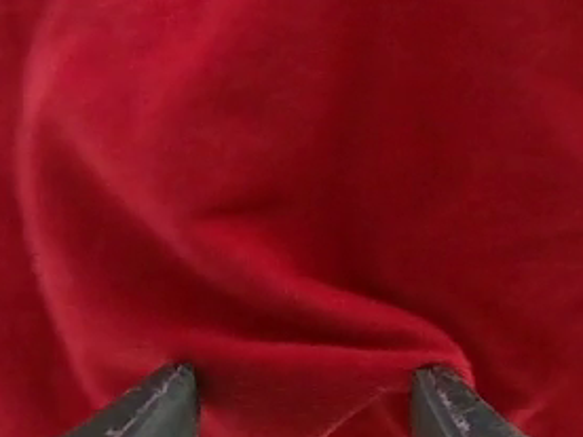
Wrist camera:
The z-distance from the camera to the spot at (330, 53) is 13.2 centimeters.
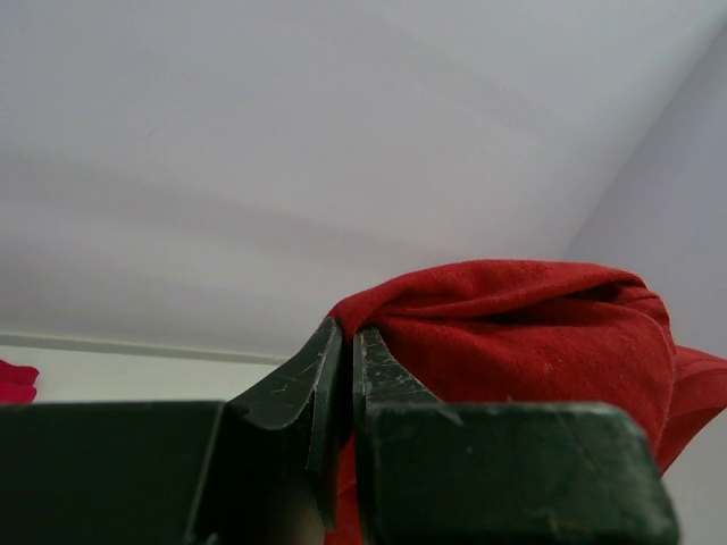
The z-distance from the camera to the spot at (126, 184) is 61.2 centimeters.
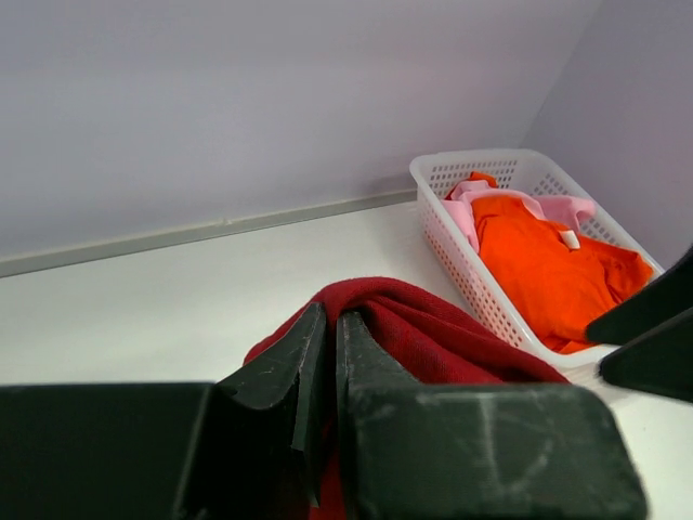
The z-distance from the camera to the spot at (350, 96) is 55.6 centimeters.
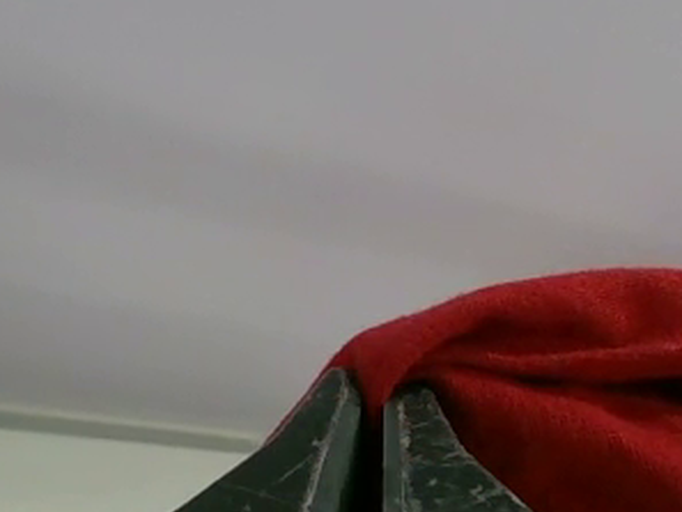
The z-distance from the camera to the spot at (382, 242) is 79.6 centimeters.
